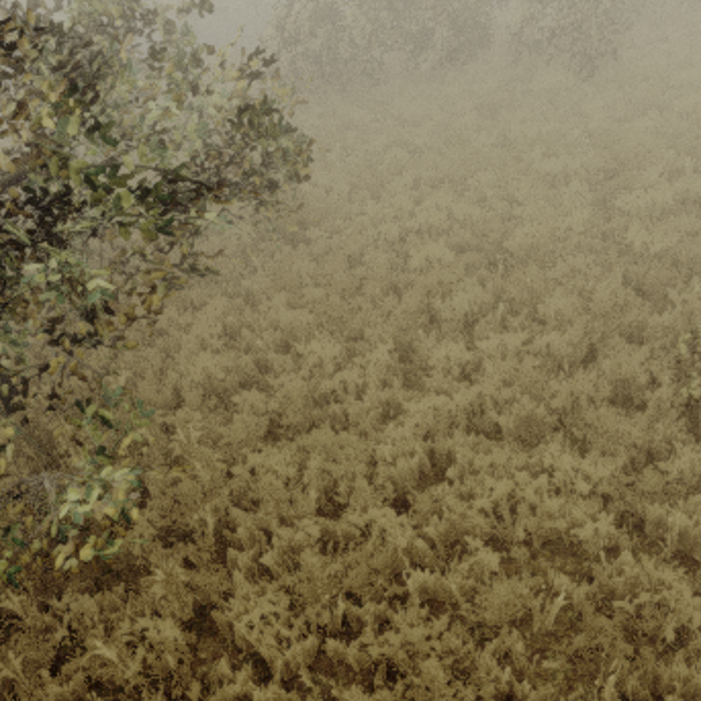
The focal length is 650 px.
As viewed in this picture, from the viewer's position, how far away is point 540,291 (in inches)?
328

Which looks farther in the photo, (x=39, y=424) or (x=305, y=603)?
(x=39, y=424)

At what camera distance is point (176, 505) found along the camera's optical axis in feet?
20.3

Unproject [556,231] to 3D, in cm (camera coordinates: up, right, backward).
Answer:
(158, 272, -930)

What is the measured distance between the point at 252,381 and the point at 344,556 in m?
3.54

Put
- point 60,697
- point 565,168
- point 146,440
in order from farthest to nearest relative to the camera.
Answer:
point 565,168 → point 146,440 → point 60,697

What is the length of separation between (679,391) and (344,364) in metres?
3.59

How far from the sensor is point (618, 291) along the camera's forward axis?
836 centimetres

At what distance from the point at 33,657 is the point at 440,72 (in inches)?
679

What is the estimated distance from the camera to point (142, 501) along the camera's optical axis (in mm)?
6946

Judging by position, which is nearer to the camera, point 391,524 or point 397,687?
point 397,687

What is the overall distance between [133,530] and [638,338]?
6014 millimetres

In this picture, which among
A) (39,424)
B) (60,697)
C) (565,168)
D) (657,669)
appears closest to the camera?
(657,669)

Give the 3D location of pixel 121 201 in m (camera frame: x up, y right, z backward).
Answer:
(0.91, -1.41, -3.87)

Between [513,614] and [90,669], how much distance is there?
11.3 ft

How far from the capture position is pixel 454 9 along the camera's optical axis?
55.8ft

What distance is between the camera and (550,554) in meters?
5.76

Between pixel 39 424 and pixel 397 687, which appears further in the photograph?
pixel 39 424

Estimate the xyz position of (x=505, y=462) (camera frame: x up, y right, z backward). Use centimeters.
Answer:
(-104, 137, -615)

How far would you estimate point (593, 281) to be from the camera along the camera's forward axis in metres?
8.42

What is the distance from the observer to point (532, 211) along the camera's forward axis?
10118mm

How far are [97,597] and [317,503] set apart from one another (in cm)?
226

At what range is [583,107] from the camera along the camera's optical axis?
13.8 meters
